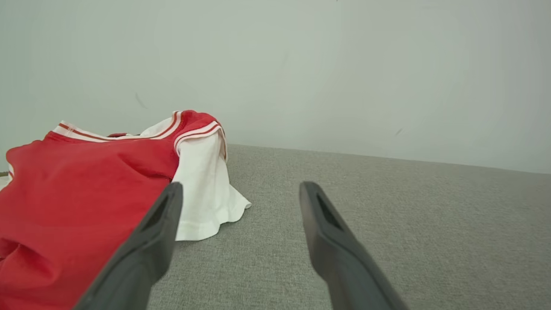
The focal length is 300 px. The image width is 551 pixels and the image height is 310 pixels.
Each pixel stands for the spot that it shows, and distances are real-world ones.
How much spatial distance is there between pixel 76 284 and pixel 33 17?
624 mm

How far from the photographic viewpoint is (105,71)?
0.58 meters

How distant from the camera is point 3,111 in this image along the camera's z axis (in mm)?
598

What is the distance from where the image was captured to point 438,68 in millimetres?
603

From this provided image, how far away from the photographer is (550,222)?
359 mm

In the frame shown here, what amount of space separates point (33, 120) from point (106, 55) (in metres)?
0.25

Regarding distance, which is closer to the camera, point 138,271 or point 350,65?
point 138,271

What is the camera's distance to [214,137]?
1.031ft

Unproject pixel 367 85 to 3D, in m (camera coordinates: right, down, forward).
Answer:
(0.177, -0.137, 0.612)

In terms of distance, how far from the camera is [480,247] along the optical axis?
0.30 metres

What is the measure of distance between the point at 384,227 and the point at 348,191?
67mm

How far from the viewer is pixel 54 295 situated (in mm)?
170

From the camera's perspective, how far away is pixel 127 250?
0.07 meters

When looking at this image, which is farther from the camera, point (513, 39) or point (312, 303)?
point (513, 39)

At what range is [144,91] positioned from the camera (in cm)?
59.9

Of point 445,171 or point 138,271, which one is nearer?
point 138,271

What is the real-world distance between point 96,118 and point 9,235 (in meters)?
0.51

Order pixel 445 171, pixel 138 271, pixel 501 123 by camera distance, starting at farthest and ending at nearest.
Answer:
pixel 501 123 → pixel 445 171 → pixel 138 271

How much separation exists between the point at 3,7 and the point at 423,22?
822mm

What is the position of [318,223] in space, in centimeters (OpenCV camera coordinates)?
(1.2, 1.9, 8.5)

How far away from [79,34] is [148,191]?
1.618 ft

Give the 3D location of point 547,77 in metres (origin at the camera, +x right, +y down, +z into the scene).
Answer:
(0.520, -0.149, 0.615)

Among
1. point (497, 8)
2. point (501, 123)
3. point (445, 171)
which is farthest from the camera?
point (501, 123)
